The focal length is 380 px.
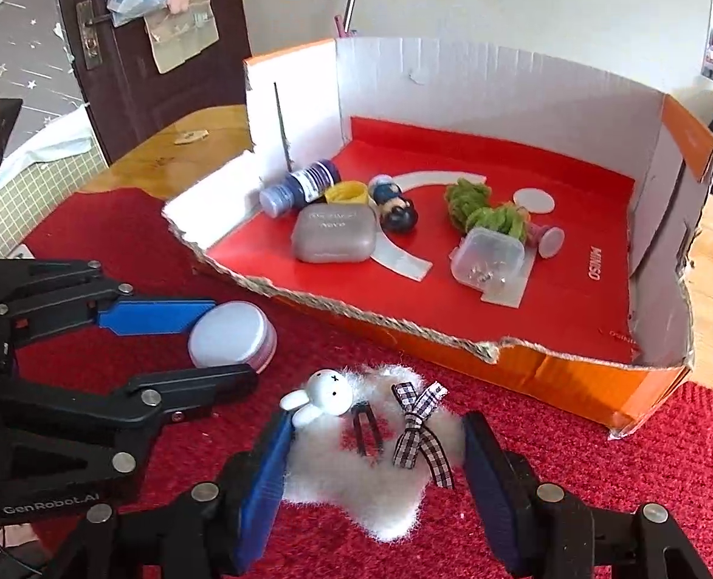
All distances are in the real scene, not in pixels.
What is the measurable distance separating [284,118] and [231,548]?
27.8cm

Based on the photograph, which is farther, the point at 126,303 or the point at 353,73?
the point at 353,73

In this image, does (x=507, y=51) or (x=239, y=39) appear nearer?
(x=507, y=51)

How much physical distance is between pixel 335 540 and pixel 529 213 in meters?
0.235

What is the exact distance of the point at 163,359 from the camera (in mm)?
185

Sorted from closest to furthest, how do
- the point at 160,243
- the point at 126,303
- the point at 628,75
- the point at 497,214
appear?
the point at 126,303 < the point at 497,214 < the point at 160,243 < the point at 628,75

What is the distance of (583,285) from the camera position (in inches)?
7.36

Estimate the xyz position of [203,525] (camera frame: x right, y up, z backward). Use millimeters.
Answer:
(-32, -47, -61)

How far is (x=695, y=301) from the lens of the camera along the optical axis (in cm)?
18.3

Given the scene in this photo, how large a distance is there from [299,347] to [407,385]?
0.079m

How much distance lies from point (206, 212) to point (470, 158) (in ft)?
0.691

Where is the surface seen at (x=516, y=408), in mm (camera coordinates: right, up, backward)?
(69, -50, -145)

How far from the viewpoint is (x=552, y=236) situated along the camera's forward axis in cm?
19.9

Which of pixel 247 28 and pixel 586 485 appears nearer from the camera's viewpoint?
pixel 586 485

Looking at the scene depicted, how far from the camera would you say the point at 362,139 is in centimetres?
33.3

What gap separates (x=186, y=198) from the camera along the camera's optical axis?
0.214 metres

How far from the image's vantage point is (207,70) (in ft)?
4.237

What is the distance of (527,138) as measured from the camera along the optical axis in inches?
10.12

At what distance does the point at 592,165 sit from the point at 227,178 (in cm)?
26.8

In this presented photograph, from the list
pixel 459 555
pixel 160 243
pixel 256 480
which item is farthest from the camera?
pixel 160 243

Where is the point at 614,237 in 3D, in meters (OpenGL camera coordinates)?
(0.179, 0.041, -0.215)

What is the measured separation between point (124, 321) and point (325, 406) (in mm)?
98

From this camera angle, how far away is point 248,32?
1396mm
